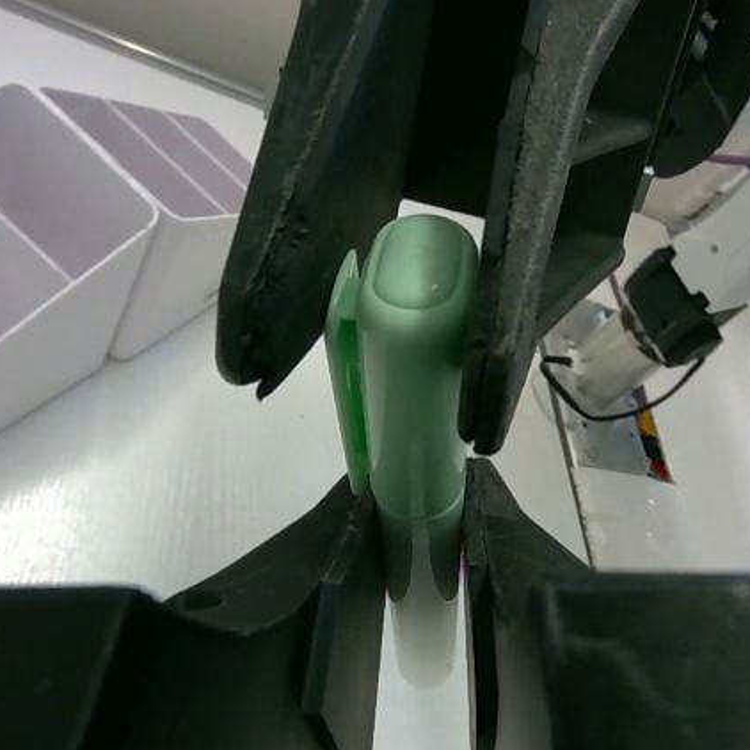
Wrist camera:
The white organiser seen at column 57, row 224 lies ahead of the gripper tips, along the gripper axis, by 203 mm.
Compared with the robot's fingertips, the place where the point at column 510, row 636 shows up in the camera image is lower.
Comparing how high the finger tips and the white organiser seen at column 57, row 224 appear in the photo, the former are lower.
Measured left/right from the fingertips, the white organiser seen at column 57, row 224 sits 192 mm to the left.
